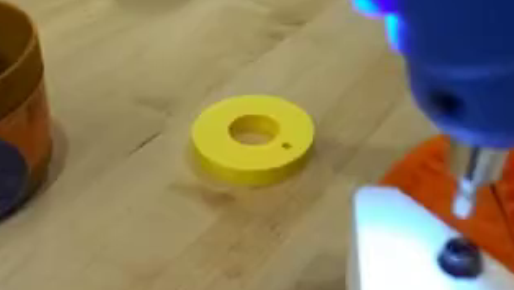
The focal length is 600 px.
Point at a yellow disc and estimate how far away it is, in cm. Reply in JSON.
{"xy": [254, 130], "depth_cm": 45.0}
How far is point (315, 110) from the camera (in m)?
0.48
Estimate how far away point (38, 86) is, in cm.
35.7
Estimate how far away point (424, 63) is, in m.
0.11
